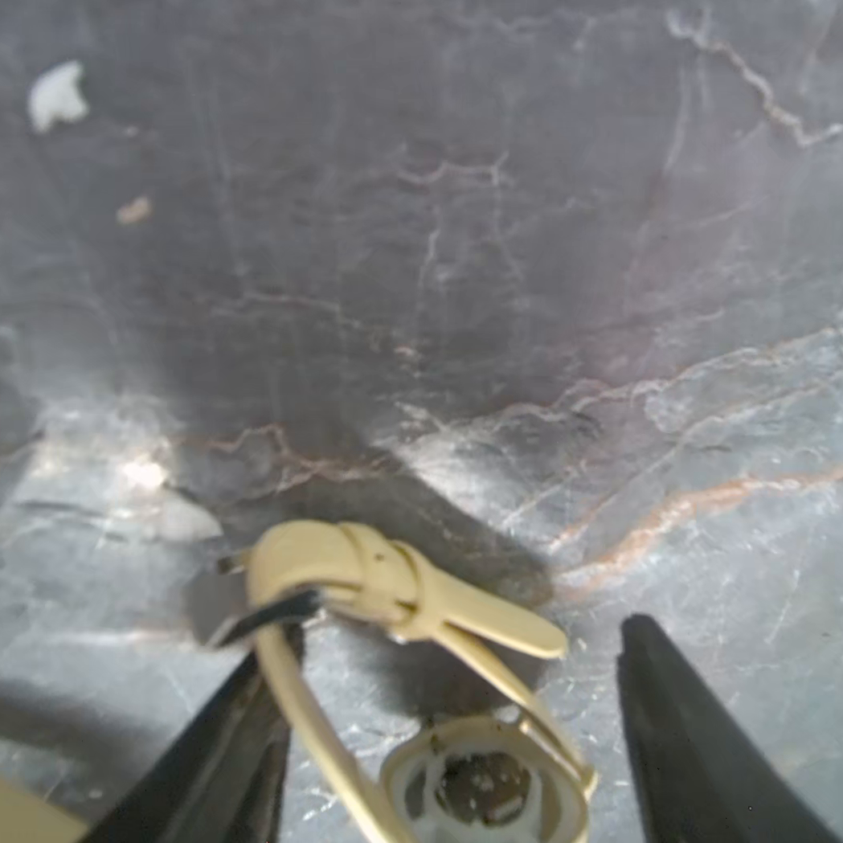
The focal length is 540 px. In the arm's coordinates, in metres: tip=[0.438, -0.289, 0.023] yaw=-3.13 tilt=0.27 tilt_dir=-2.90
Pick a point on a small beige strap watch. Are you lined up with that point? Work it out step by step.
Small beige strap watch: pixel (371, 565)
Going straight down, the gripper lands at: (456, 652)
Offset right in the image ≈ -0.014 m
Offset up in the image ≈ 0.024 m
Image right, in the arm's axes = (cos(yaw), sin(yaw)) = (cos(-3.13), sin(-3.13)) = (-1.000, -0.012)
Image up, in the arm's axes = (-sin(yaw), cos(yaw)) = (0.012, -1.000)
Move = offset right × image right + offset up × image up = -0.014 × (-1.000, -0.012) + 0.024 × (0.012, -1.000) = (0.014, -0.024) m
New position = tip + move = (0.438, -0.289) + (0.014, -0.024) = (0.452, -0.313) m
Length of the move = √(0.014² + (-0.024)²) = 0.028 m
Lined up (within 0.02 m)? 0.028 ≥ 0.02, so no
